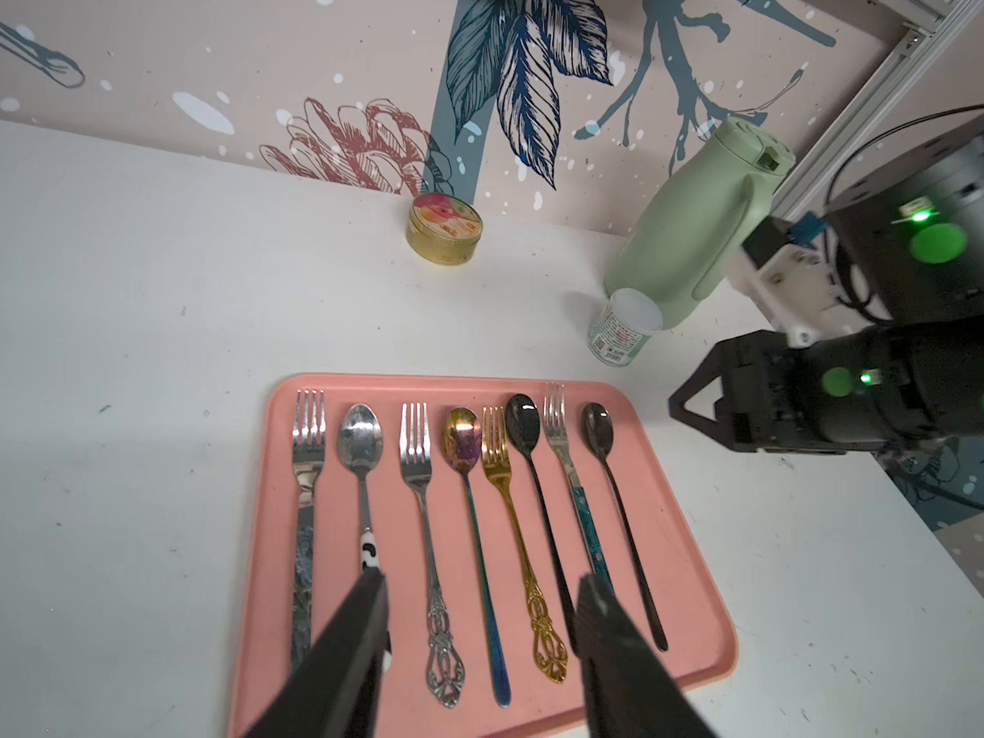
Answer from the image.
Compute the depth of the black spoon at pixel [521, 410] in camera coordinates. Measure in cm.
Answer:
42.7 cm
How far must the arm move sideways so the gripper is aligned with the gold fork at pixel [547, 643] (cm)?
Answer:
right: 4.6 cm
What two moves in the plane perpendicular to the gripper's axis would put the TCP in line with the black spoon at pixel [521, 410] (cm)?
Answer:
right: 3.5 cm, then down: 16.0 cm
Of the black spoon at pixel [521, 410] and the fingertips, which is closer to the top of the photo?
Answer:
the black spoon at pixel [521, 410]
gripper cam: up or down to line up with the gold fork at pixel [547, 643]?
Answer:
down
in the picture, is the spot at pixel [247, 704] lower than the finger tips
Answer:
yes
